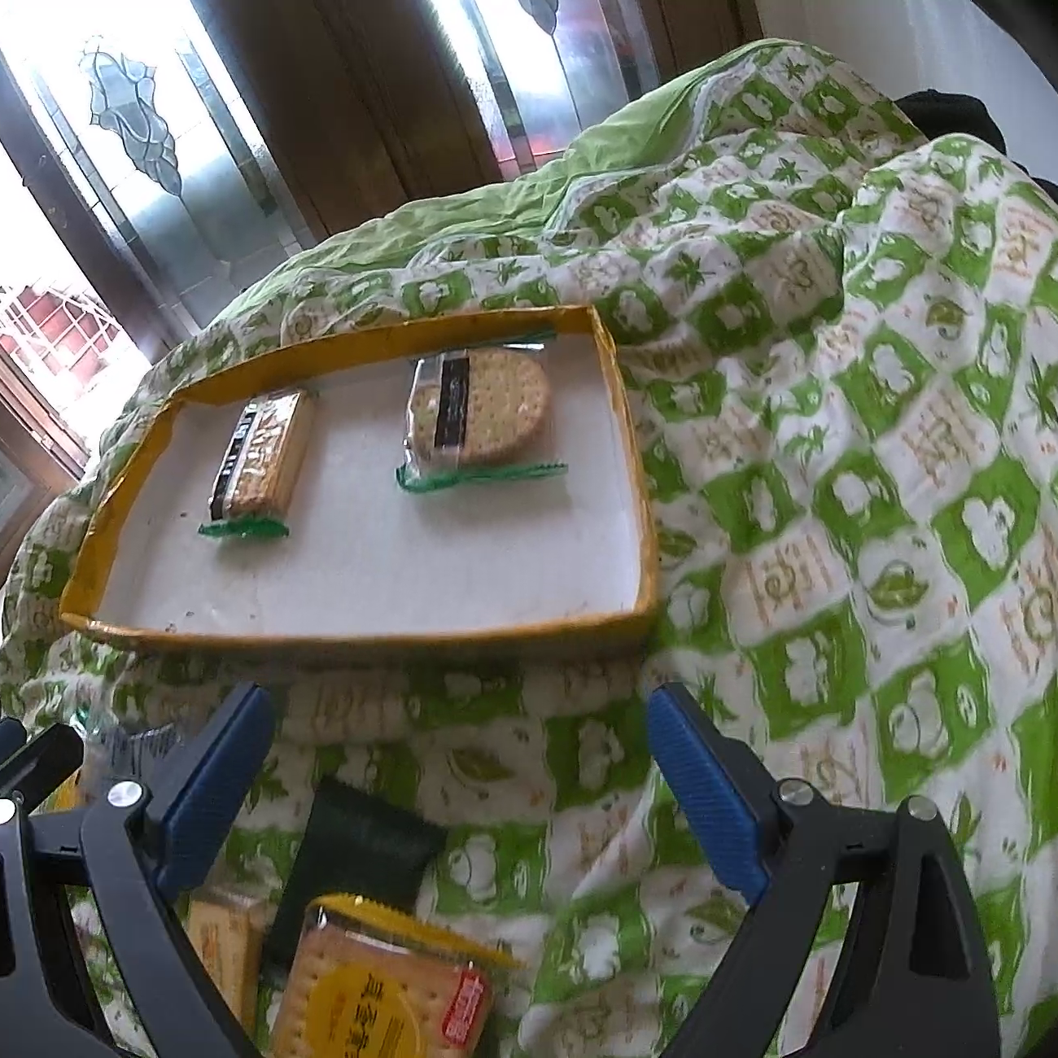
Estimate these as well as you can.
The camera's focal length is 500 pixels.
**If someone blew on the dark green packet seen at (360, 855) from the side facing the middle of the photo, which way would it drift in the image, right or left?**
Left

**A rope from the camera is just long enough to reach the dark green packet seen at (360, 855). Would it reach the rectangular cracker pack seen at (266, 452) too?**
No

**Is the rectangular cracker pack seen at (266, 452) closer to the image's right edge than to its left edge?**
No

**Which way would a fan aimed from the round biscuit pack seen at (478, 408) at the rectangular cracker pack seen at (266, 452) push the air, left or right as seen by the camera?**
Left

**Relative to the round biscuit pack seen at (478, 408), does the dark green packet seen at (360, 855) belong to the foreground or the background of the shot?**
The foreground

